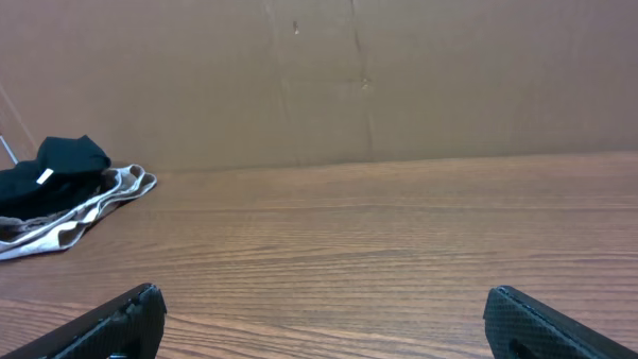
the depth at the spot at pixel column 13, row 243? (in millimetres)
512

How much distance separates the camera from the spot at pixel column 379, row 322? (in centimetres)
31.4

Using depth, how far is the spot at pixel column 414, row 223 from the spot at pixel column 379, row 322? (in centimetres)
16.4

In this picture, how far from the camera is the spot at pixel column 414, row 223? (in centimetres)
44.4

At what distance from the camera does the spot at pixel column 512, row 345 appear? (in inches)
3.2

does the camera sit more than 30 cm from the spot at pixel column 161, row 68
Yes.

